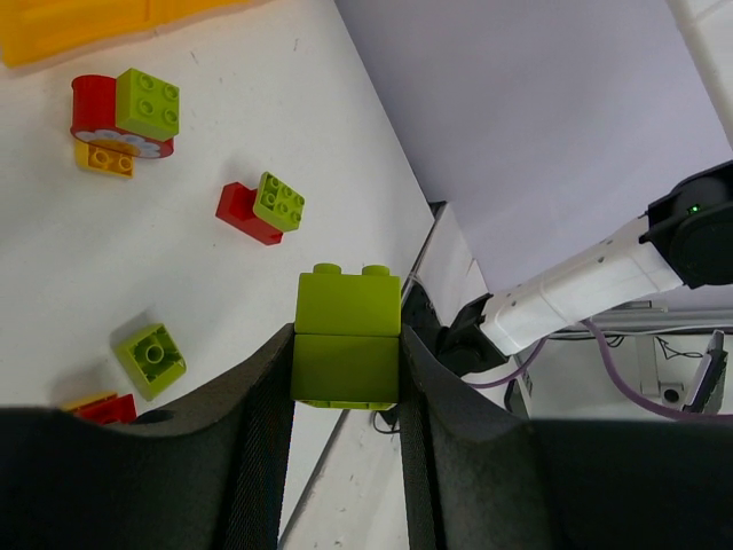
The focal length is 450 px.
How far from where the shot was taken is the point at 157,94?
0.910 feet

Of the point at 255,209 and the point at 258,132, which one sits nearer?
the point at 255,209

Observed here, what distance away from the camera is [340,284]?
13.4 cm

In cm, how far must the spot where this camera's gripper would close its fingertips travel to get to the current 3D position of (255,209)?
24.8

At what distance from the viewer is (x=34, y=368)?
274 millimetres

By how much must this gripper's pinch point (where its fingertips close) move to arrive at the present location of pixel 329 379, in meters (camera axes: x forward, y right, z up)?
(-0.023, -0.004, -0.011)

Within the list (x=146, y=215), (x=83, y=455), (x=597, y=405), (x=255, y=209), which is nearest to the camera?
(x=83, y=455)

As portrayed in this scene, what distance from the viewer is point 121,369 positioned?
1.036 ft

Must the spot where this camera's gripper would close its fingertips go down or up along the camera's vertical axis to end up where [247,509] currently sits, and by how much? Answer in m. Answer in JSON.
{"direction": "down", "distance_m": 0.025}

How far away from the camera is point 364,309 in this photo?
133 mm

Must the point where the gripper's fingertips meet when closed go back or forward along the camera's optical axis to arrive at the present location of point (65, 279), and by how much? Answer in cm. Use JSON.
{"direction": "forward", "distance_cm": 14.3}

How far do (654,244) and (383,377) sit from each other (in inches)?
13.37

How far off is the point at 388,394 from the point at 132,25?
337 mm

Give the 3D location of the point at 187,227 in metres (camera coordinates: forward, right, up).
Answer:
(0.369, -0.147, 0.042)

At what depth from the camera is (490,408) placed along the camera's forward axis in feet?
0.27

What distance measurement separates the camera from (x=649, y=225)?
1.236 ft

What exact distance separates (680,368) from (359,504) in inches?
26.77

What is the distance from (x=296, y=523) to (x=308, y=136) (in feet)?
1.33

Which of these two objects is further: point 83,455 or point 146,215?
point 146,215

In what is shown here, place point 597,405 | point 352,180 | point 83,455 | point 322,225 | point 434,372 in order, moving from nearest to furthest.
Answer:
point 83,455
point 434,372
point 322,225
point 352,180
point 597,405

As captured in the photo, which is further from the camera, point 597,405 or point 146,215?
point 597,405

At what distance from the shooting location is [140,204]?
338 mm

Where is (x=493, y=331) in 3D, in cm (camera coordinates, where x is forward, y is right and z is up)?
(50.0, 14.3, -6.0)

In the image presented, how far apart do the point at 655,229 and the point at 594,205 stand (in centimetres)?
34.2

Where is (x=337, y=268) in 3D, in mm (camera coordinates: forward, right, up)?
(140, -9, 3)

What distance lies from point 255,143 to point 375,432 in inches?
14.10

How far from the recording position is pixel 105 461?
0.04 meters
